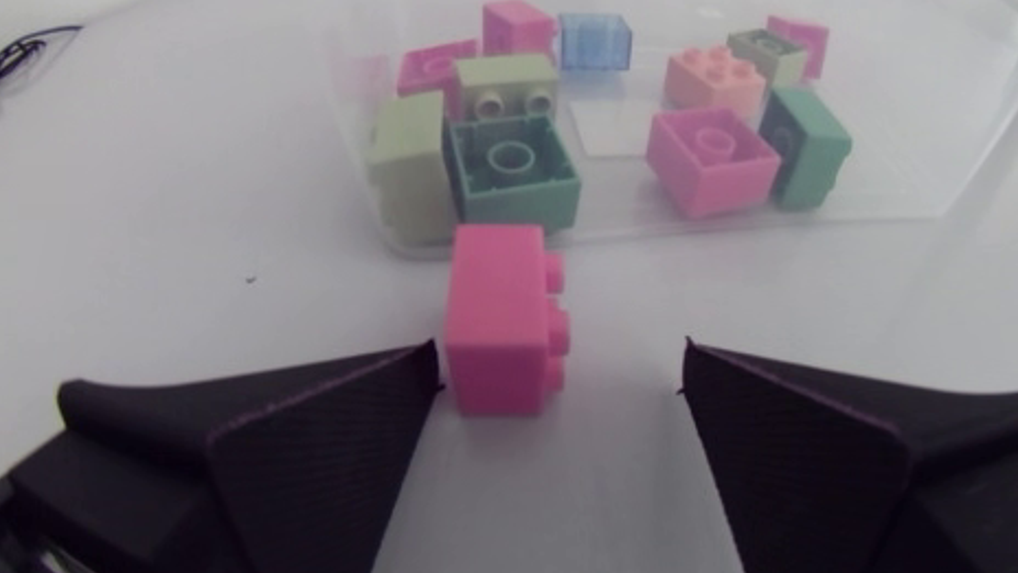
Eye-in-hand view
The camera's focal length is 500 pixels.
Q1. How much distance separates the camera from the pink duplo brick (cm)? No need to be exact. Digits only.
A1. 9

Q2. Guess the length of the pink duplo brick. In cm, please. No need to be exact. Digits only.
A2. 4

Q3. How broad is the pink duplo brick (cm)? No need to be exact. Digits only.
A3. 2

